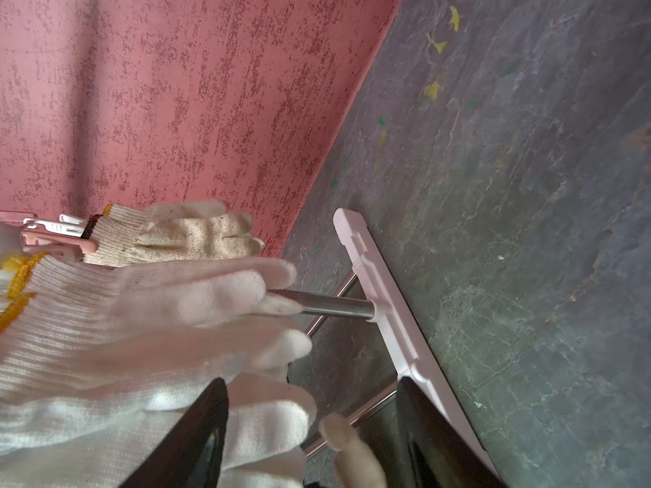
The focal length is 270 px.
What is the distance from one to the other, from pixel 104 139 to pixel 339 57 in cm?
48.8

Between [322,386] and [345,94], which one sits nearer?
[322,386]

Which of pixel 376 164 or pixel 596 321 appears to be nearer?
pixel 596 321

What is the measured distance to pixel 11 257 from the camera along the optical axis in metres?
0.164

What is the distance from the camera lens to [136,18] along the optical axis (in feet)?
1.377

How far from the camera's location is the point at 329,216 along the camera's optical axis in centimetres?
59.3

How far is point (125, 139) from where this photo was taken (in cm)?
51.4

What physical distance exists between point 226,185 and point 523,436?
0.635 m

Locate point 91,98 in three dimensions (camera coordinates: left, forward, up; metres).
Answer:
(0.418, 0.459, 0.242)

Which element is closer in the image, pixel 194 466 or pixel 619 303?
pixel 194 466

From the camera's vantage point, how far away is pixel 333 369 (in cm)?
49.3

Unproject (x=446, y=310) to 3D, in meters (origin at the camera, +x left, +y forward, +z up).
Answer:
(-0.142, 0.333, -0.072)

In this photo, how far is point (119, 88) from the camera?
0.464 meters

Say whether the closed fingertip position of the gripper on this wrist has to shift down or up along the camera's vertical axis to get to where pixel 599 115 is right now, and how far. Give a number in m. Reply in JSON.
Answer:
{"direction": "up", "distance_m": 0.152}

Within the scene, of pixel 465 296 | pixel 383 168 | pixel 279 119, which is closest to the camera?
pixel 465 296

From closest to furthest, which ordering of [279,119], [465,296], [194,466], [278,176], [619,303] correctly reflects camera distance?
1. [194,466]
2. [619,303]
3. [465,296]
4. [279,119]
5. [278,176]

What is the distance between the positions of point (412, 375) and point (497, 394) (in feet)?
0.253

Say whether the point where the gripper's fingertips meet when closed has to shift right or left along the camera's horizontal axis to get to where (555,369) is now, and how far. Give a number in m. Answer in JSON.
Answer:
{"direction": "right", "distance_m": 0.197}

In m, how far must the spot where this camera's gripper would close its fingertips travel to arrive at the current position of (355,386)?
0.382

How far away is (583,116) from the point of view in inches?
10.08

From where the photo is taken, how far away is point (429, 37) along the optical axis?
0.432 metres

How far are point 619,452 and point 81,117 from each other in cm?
78.7

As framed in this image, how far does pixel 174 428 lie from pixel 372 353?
0.382 meters

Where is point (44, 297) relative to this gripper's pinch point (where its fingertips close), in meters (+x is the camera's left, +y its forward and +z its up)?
(0.179, 0.073, 0.016)

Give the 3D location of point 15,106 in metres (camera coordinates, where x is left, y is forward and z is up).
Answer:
(0.529, 0.431, 0.219)

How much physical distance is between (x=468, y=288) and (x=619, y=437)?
143mm

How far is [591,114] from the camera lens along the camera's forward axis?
0.825 ft
